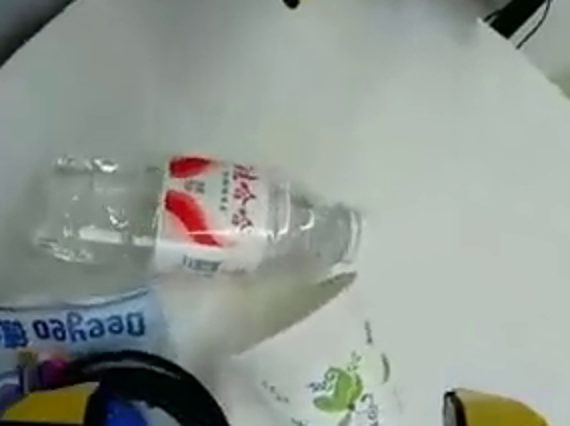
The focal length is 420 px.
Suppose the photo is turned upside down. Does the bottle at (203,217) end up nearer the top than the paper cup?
no

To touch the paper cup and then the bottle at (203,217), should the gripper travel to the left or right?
left

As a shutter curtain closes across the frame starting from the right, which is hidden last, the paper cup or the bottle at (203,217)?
the bottle

